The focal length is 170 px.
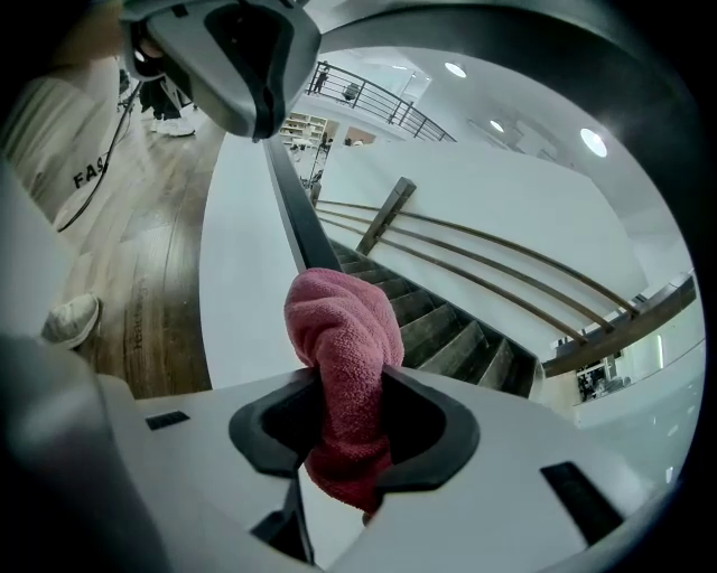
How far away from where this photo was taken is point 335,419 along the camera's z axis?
7.3 centimetres

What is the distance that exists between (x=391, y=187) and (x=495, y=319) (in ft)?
5.981

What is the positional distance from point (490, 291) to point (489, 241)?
0.415m

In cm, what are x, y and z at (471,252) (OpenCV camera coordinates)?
(100.6, -27.8, 129.8)

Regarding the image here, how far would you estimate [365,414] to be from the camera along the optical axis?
0.239ft

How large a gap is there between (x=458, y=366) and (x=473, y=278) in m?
0.800

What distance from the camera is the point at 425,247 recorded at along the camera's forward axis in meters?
1.687

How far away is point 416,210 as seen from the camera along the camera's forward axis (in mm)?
1708

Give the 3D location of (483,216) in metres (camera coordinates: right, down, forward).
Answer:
(1.070, -0.567, 1.168)

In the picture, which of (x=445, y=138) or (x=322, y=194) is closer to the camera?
(x=322, y=194)

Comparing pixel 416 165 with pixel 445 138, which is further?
pixel 445 138

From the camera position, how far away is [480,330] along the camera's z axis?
3.876 ft

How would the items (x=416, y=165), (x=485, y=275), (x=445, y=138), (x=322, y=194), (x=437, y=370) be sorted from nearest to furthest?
1. (x=437, y=370)
2. (x=485, y=275)
3. (x=416, y=165)
4. (x=322, y=194)
5. (x=445, y=138)

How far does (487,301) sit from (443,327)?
46.5 centimetres

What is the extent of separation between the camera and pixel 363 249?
2.413 metres

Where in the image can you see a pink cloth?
(343, 368)

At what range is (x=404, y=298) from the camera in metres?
1.451

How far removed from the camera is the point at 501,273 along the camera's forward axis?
110.9 centimetres
